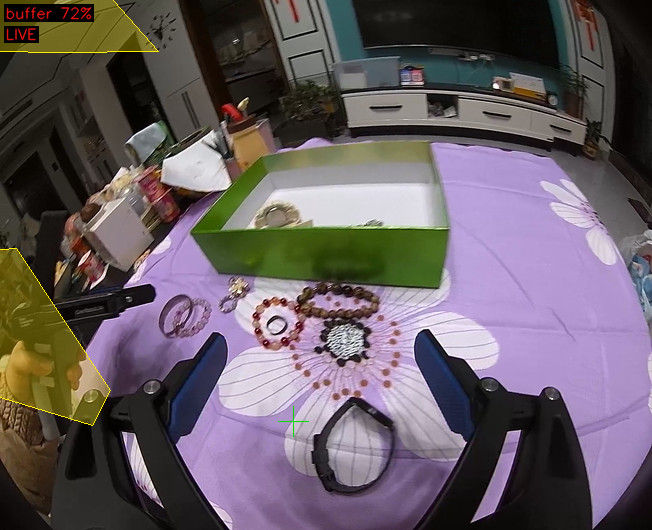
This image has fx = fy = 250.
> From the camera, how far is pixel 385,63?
49.4 inches.
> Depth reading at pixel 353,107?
61.2 inches.
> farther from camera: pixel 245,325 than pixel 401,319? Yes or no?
Yes.
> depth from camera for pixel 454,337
7.4 inches.
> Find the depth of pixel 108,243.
13.8 inches.
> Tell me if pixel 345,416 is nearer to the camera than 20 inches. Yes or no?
Yes.
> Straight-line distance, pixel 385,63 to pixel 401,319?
70.4 inches.
